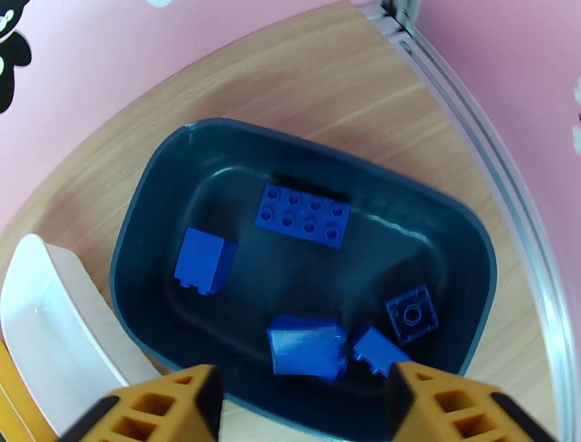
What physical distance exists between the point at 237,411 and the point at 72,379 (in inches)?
8.29

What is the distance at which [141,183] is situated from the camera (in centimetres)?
18.8

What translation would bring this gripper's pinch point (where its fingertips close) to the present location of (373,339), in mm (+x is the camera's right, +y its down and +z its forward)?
(47, 24, 99)

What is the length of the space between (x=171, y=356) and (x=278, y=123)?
202mm

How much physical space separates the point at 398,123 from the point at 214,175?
0.531 ft

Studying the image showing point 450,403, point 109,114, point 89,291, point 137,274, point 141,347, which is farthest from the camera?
point 109,114

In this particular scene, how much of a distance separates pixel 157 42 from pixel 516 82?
13.77 inches

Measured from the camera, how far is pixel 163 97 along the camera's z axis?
0.897 feet

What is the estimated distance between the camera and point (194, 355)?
191 millimetres

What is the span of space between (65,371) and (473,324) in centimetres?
40.5

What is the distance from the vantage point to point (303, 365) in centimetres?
19.0

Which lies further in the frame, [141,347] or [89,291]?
[89,291]

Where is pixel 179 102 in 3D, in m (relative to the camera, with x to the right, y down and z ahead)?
(-0.120, -0.127, 0.270)

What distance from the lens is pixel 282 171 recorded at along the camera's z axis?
8.92 inches

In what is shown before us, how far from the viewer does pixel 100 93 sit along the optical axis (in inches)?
9.51

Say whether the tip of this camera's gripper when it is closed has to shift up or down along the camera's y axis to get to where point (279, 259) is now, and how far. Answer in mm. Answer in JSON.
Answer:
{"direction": "up", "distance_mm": 26}

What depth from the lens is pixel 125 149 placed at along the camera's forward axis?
26.9 centimetres

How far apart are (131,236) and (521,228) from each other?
0.35 metres

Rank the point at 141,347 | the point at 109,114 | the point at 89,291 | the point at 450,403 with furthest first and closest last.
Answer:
the point at 109,114 → the point at 89,291 → the point at 141,347 → the point at 450,403

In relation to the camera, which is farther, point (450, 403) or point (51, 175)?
point (51, 175)

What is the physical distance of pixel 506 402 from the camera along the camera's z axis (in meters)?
0.05

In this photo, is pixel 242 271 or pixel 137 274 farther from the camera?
pixel 242 271

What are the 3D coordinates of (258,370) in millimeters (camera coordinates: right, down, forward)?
(-30, 105, 209)

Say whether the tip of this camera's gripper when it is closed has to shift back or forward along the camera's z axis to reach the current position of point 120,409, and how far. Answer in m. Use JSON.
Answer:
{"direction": "back", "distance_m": 0.034}

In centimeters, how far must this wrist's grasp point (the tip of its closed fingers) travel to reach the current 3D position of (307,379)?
14.1

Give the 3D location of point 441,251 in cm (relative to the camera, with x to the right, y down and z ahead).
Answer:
(10.9, 1.7, 21.5)

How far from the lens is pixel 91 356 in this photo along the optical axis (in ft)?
0.79
